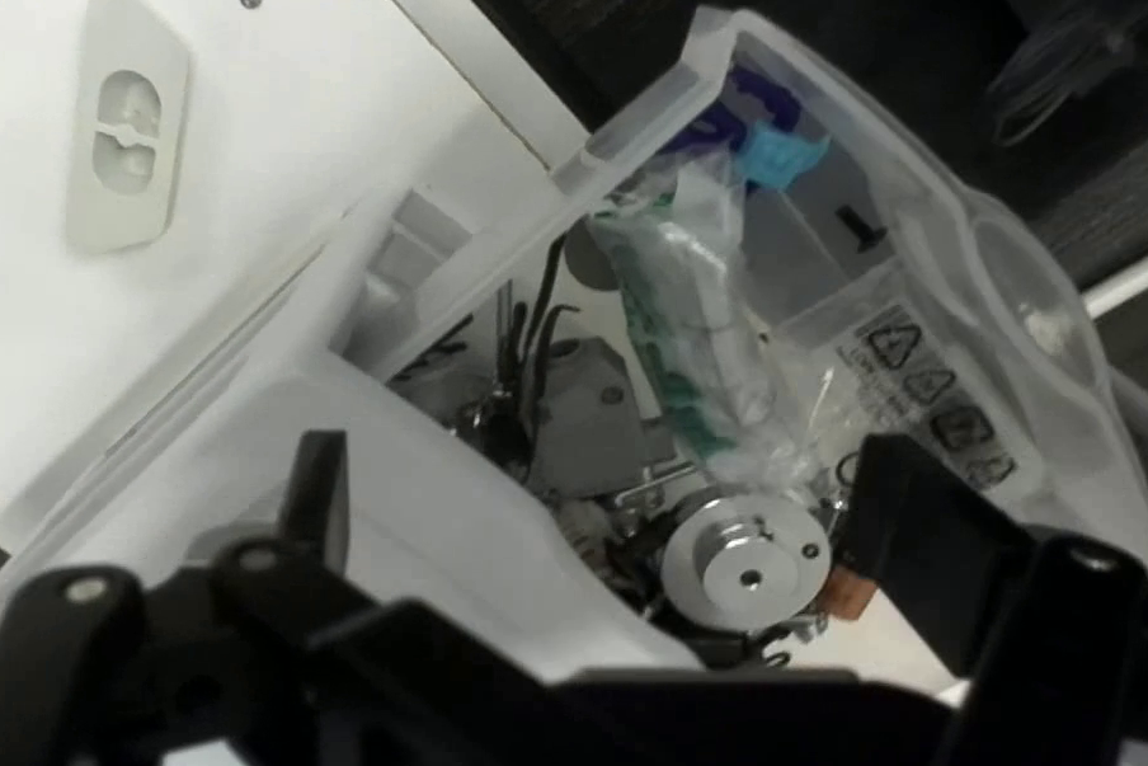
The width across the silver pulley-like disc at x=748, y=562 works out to 4.2 cm.
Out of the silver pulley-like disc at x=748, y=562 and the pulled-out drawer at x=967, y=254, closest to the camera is the pulled-out drawer.
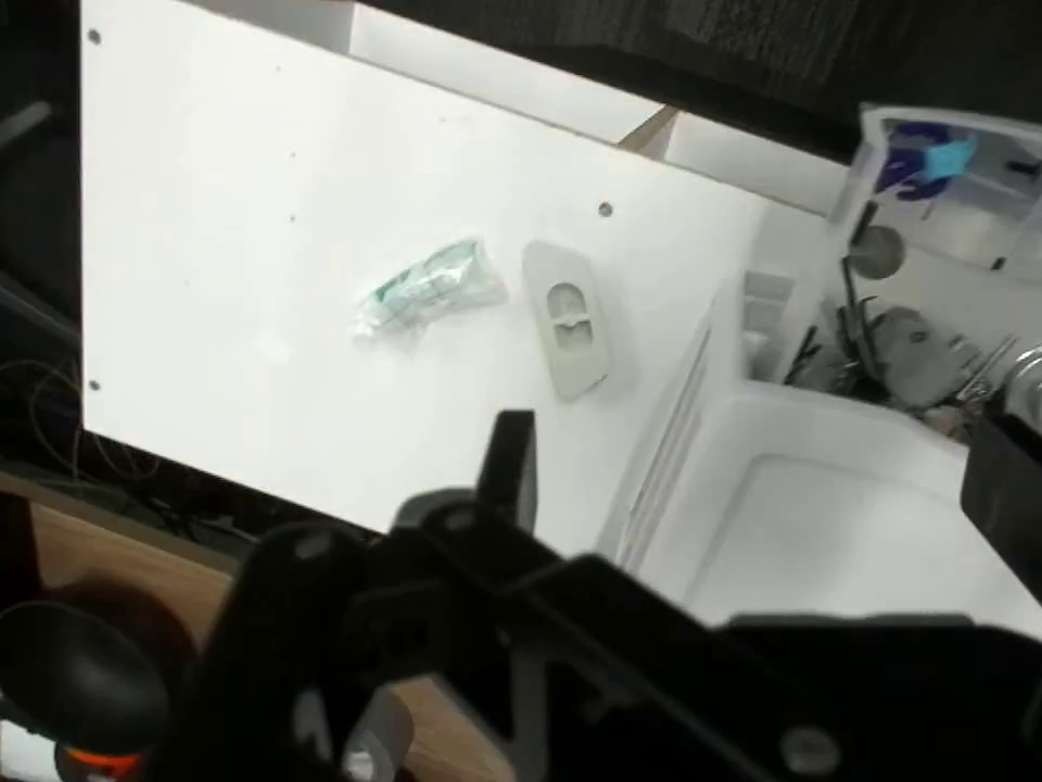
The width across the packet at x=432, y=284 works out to 3.7 cm.
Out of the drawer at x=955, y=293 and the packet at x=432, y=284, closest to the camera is the drawer.
